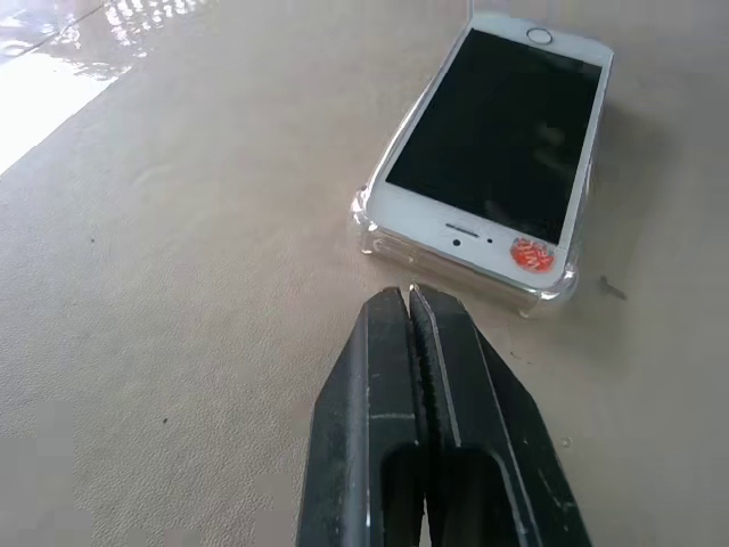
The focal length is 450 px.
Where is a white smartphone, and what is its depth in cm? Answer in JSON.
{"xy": [480, 181], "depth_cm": 13.1}
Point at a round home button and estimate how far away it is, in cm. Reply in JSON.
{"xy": [540, 37], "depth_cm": 17.5}
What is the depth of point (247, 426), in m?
0.095
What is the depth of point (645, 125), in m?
0.168
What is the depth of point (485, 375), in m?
0.065
